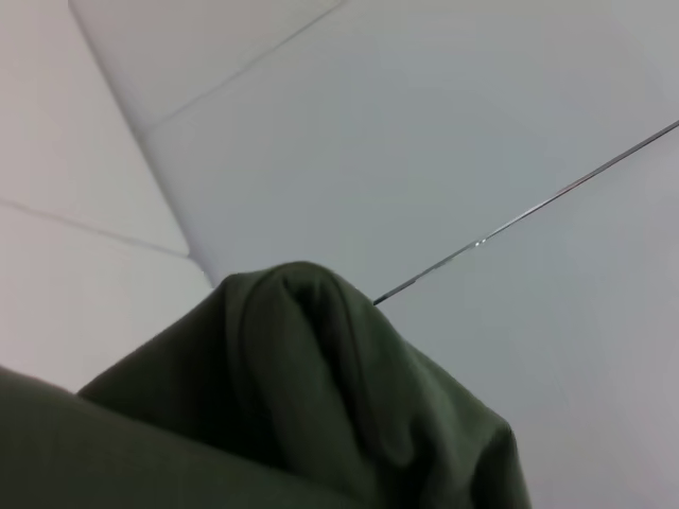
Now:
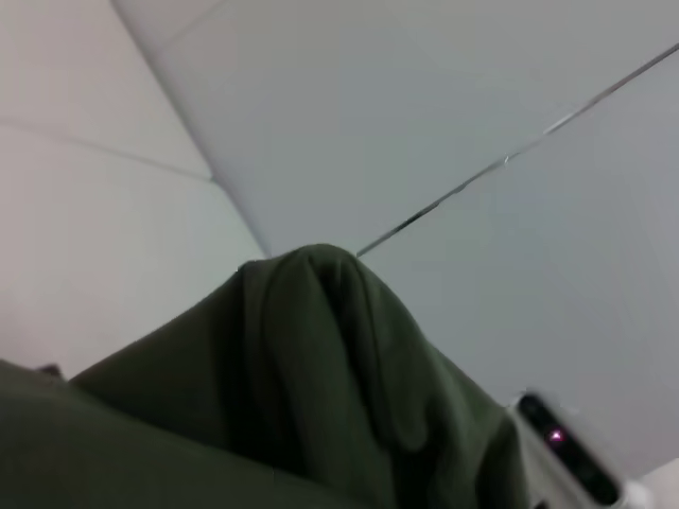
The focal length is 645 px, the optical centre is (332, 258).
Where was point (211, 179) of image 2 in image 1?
[188, 256]
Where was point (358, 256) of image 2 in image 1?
hidden
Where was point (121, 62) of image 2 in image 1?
[110, 146]
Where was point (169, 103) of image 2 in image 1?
[151, 184]
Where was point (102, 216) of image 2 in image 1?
[82, 294]
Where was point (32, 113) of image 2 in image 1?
[26, 198]
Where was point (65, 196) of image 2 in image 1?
[50, 276]
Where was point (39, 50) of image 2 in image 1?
[36, 138]
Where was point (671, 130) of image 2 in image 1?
[604, 237]
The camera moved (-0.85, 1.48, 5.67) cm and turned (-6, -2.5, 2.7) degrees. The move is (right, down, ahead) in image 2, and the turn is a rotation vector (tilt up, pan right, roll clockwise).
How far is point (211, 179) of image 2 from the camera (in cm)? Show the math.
In image 1: (188, 256)
Lens distortion: small
With the camera's turn undone = (188, 256) rotated by (6, 2.5, -2.7) degrees = (215, 195)
Shift in y = 195 - 179 = 16 px
Pixels from centre = 195 - 258 = -63 px
Depth = (focal length * move down - pixels from centre * move ahead) / shift = (645 * 1.48 - (-63) * 5.67) / 16 = (954.6 - (-357.21)) / 16 = 1311.81 / 16 = 82.0 cm
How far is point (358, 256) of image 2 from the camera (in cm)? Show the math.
In image 1: hidden, so can't triangulate
Depth by eye ~ 78.8 cm
